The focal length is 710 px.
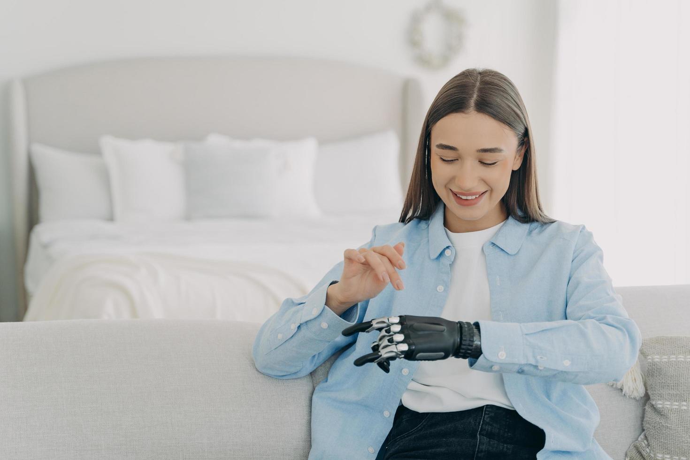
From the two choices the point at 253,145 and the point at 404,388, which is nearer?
the point at 404,388

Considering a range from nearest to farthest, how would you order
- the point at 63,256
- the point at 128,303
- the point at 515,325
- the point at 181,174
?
the point at 515,325 → the point at 128,303 → the point at 63,256 → the point at 181,174

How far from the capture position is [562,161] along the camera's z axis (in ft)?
14.4

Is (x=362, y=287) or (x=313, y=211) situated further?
(x=313, y=211)

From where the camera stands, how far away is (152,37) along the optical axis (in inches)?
164

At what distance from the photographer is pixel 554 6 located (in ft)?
15.0

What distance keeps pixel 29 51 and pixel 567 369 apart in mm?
3790

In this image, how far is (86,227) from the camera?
3336 mm

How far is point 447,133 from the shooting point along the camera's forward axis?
4.31ft

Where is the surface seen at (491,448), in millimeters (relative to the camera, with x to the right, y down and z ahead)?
(248, 372, 1199)

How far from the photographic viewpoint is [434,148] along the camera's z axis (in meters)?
1.34

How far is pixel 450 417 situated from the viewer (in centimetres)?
125

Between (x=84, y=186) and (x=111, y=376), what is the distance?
108 inches

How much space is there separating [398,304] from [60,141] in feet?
10.5

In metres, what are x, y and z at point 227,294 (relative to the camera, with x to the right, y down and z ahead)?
(-0.39, 0.21, 2.33)

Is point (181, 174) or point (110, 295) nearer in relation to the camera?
point (110, 295)

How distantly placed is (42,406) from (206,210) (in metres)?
2.49

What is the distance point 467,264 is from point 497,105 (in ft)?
1.01

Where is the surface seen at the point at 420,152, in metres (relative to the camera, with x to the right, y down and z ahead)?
(0.15, -0.16, 1.44)

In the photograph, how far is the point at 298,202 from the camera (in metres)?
3.91

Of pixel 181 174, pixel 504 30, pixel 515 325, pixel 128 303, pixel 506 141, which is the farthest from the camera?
pixel 504 30

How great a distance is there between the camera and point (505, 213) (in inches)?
57.1

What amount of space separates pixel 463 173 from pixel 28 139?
3358mm
